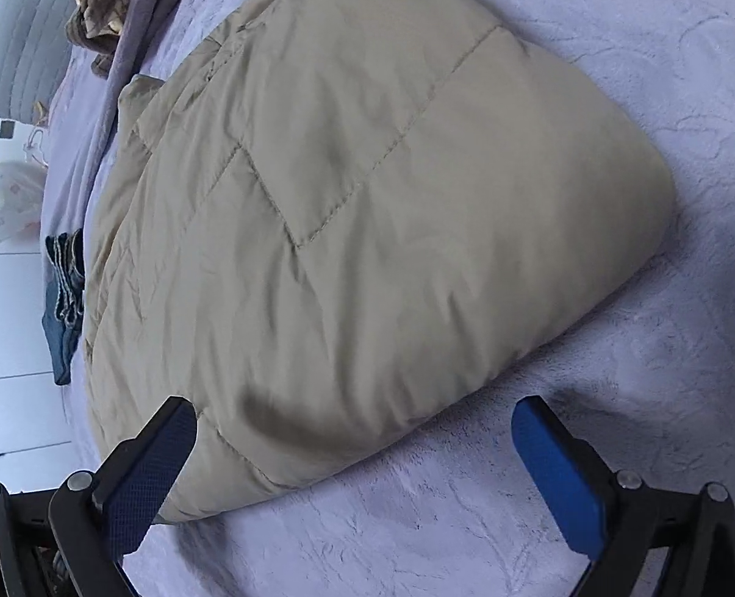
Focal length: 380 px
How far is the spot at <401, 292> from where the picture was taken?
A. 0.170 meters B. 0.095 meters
B
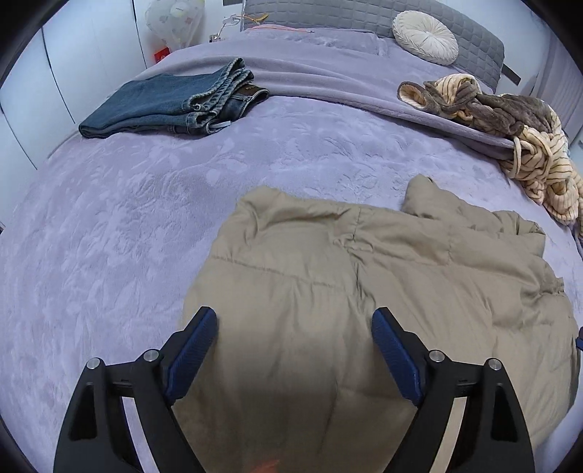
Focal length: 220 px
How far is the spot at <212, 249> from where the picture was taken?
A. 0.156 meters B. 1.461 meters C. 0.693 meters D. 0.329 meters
A
